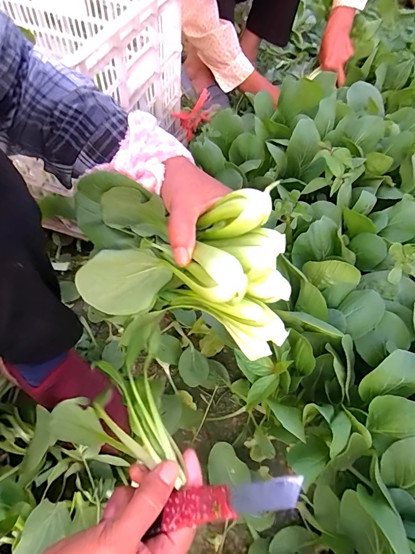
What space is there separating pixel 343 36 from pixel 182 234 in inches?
33.64

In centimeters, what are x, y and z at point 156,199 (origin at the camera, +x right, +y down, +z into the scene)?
(-4.7, -7.1, 30.8)

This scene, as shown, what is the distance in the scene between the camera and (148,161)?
29.7 centimetres

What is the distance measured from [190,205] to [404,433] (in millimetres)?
314

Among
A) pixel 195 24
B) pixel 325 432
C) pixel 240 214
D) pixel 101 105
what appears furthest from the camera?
pixel 195 24

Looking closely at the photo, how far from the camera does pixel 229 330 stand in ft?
1.023

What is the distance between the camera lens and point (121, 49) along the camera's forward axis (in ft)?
1.573

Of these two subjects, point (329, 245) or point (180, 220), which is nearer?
point (180, 220)

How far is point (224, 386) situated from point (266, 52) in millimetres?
1159

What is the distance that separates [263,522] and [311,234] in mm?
355

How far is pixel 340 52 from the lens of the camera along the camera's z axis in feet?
2.709

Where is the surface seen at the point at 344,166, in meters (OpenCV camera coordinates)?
(0.224, -0.181, 0.548)

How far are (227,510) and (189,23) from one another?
84.6 centimetres

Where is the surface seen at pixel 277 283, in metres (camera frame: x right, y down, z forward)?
(0.056, 0.005, 0.271)

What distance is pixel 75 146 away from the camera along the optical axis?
0.314 m

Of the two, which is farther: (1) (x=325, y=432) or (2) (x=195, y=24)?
(2) (x=195, y=24)

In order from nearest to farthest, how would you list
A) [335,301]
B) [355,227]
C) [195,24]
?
[335,301] → [355,227] → [195,24]

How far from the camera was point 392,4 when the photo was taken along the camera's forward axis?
4.783 ft

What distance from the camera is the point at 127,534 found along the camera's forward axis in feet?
0.676

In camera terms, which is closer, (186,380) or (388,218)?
(186,380)

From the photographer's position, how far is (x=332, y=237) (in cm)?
47.3

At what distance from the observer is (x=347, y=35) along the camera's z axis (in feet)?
2.670

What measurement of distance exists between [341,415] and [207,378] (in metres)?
0.206
